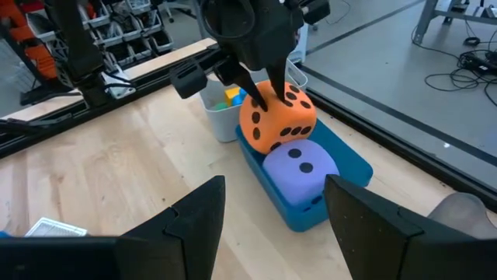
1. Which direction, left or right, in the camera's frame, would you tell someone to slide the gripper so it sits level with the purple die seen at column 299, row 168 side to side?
right
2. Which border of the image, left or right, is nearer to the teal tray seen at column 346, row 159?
right
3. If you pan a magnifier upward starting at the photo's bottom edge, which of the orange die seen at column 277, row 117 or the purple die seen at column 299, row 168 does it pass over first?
the purple die
